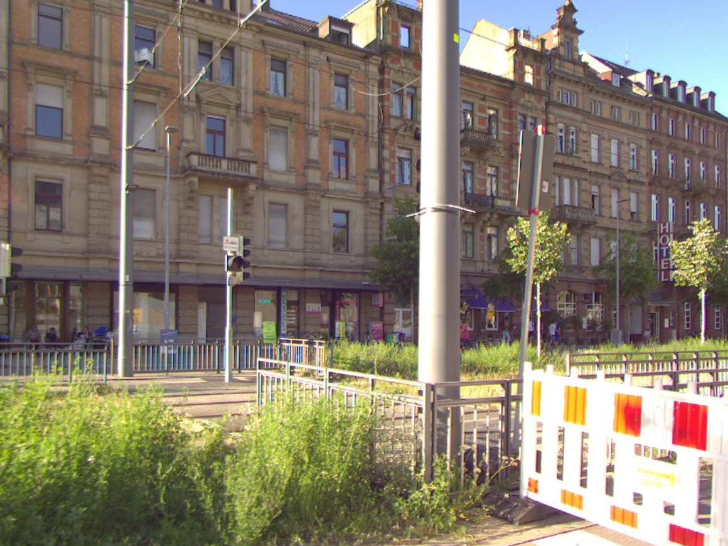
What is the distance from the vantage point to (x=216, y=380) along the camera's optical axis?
14129 millimetres

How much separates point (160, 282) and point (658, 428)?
27469 millimetres

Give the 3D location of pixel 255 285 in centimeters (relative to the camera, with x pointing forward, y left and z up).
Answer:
(3207, 567, -63)

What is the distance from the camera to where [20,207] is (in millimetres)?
25871

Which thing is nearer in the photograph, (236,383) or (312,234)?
(236,383)

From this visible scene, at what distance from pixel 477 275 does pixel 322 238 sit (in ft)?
38.7

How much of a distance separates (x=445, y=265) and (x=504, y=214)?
37.4 meters

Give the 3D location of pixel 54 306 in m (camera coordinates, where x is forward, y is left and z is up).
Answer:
(28.41, 14.65, -1.50)

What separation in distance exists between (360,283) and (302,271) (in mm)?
3172

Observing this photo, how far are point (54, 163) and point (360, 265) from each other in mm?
16504

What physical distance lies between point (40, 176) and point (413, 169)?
85.6 ft

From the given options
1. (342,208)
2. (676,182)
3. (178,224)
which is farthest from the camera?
(676,182)

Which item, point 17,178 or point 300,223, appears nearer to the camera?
point 17,178

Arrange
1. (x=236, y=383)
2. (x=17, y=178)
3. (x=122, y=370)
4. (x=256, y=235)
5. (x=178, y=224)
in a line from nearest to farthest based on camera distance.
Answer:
(x=236, y=383), (x=122, y=370), (x=17, y=178), (x=178, y=224), (x=256, y=235)

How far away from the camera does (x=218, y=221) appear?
31155mm

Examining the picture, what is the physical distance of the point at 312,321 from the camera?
3348cm

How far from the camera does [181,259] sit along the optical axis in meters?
29.5

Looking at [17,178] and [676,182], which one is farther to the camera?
[676,182]

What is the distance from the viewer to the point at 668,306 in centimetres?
5281

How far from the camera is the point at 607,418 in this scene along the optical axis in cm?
420

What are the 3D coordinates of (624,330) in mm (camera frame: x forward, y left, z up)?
(41202, -16859, -3650)

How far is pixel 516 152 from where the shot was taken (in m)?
5.34

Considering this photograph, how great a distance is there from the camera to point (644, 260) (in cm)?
4152
